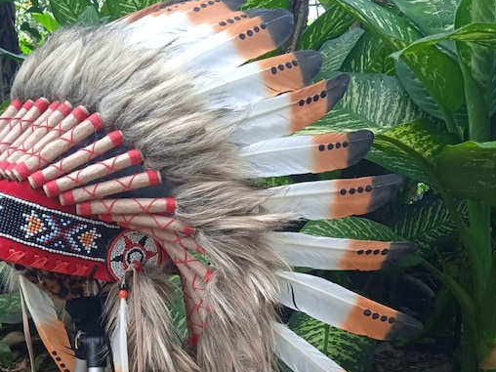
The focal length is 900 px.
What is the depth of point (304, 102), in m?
1.084
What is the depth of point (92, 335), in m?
1.109
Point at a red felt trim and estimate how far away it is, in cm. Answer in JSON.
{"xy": [22, 253], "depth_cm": 103.0}
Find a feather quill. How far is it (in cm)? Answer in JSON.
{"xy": [339, 252], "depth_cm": 112.1}
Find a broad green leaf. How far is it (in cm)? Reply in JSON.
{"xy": [338, 352], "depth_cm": 141.4}
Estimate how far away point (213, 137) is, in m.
1.062
